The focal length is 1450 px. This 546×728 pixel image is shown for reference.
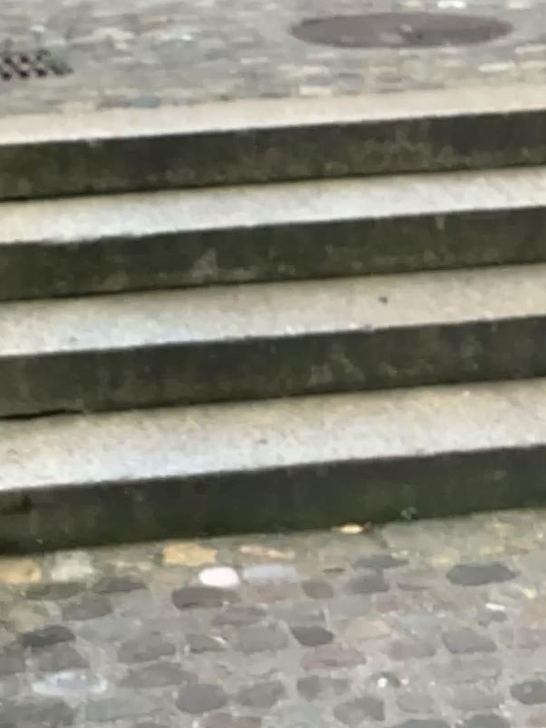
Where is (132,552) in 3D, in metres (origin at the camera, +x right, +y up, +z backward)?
(-0.27, -0.35, -2.79)

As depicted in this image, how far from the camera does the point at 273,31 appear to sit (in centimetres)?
445

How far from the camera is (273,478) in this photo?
2917mm

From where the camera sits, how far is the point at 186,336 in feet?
10.3

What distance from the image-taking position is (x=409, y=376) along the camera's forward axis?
3131 mm

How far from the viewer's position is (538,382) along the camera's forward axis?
124 inches

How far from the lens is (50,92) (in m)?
3.89

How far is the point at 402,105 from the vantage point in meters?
3.73

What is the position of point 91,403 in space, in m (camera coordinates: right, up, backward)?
(-0.37, -0.08, -3.01)

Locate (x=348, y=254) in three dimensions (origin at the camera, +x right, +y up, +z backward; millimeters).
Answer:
(175, 252, -3370)

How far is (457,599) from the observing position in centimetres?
265

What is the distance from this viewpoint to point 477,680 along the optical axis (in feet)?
7.95
